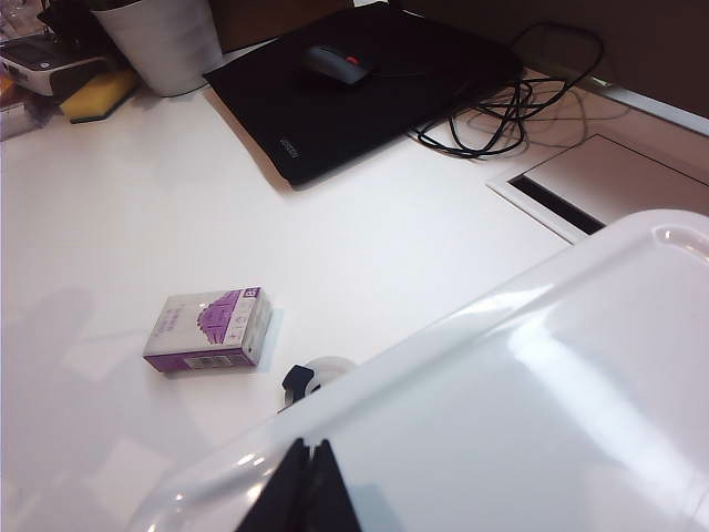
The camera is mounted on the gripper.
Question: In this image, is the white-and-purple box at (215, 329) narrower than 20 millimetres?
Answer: no

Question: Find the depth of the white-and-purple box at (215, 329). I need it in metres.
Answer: It's roughly 0.346 metres from the lens.

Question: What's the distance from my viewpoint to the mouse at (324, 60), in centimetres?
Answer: 58.5 centimetres from the camera.

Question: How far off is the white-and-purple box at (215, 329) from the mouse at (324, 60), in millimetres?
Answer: ~374 millimetres

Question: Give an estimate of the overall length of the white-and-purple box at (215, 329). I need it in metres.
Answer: 0.080 metres end to end.

